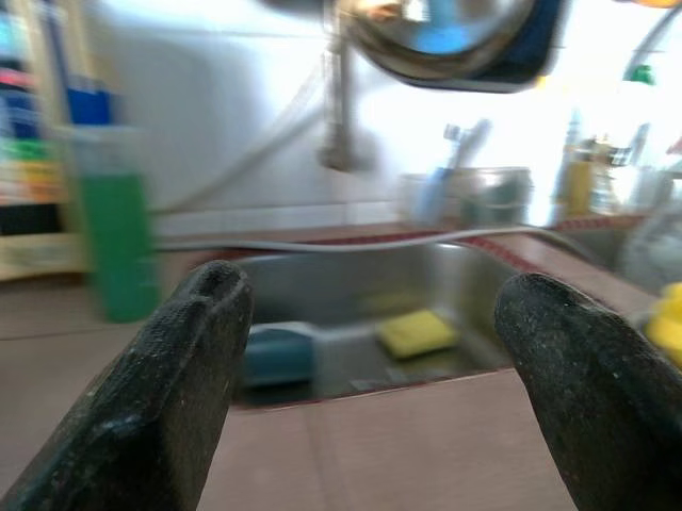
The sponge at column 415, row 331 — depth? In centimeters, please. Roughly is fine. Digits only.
63
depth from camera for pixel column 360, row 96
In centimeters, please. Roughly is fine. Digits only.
64
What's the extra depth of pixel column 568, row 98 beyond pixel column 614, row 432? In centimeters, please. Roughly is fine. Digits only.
57
